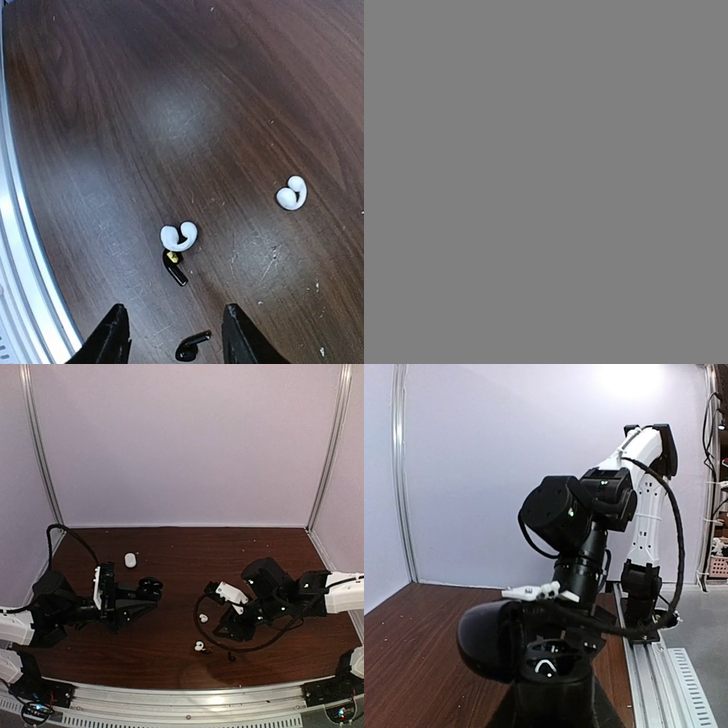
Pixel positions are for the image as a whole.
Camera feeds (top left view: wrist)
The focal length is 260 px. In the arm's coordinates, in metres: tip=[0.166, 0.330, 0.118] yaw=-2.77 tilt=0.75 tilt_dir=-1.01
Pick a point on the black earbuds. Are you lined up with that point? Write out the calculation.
Black earbuds: pixel (175, 267)
Spot straight below the gripper: (198, 290)
Error right in the picture ≈ -0.018 m
Error up in the picture ≈ 0.018 m
Picture right, in the arm's axes = (cos(yaw), sin(yaw)) = (cos(-2.77), sin(-2.77)) = (-0.932, -0.363)
Picture up, in the arm's axes = (-sin(yaw), cos(yaw)) = (0.363, -0.932)
Move = error right × picture right + error up × picture up = -0.018 × (-0.932, -0.363) + 0.018 × (0.363, -0.932) = (0.023, -0.010) m
Target = tip + move = (0.166, 0.330) + (0.023, -0.010) = (0.189, 0.320) m
Distance to move = √(0.023² + (-0.010)²) = 0.025 m
Lined up (within 0.02 m)? 0.025 ≥ 0.02, so no
